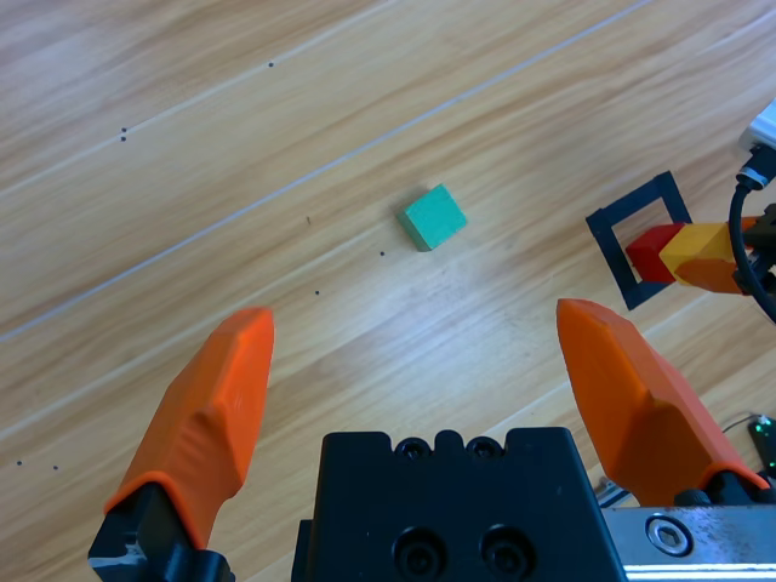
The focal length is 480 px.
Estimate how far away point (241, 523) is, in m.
0.419
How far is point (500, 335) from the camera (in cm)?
44.8
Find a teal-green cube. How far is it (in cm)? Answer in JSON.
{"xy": [432, 218], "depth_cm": 39.1}
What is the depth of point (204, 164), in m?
0.399
